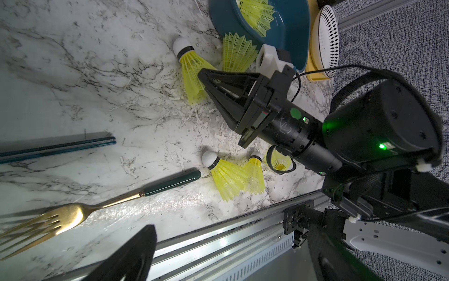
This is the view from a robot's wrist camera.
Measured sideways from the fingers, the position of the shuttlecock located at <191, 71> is 1.9 in to the left.
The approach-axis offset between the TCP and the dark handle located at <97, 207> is 2.5 in.
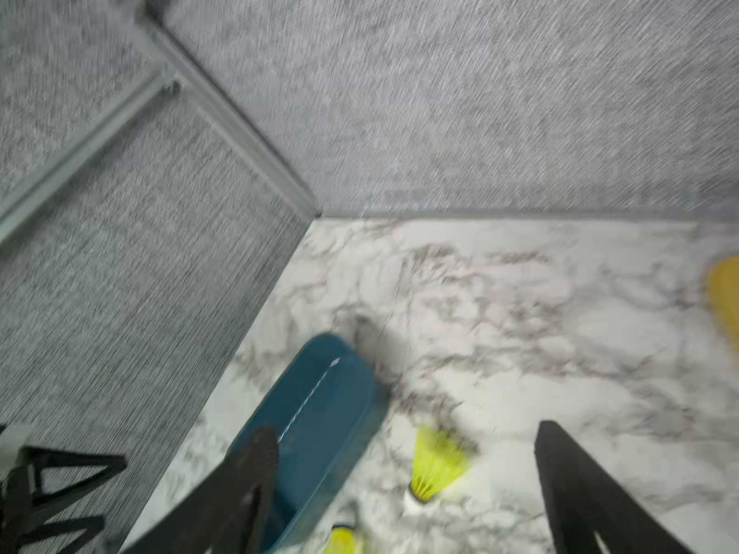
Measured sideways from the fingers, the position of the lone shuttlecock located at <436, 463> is 1.3 in to the right.
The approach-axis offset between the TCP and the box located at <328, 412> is 10.8 in.
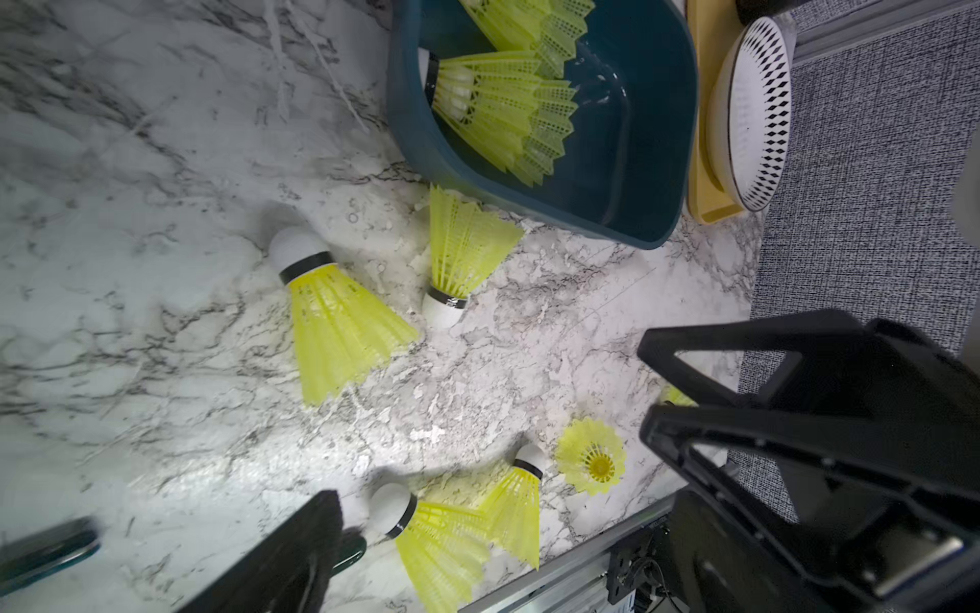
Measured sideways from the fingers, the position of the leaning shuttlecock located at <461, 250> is 0.8 in to the left.
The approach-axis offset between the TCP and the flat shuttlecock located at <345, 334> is 2.9 in.
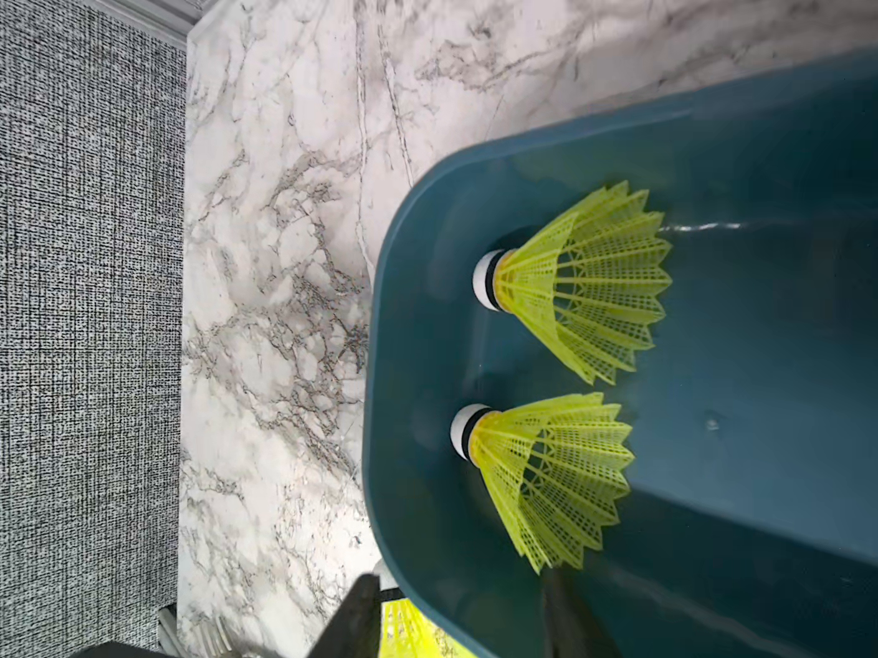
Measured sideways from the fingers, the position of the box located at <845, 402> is 4.8 in to the right.
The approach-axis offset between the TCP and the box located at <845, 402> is 2.0 in.
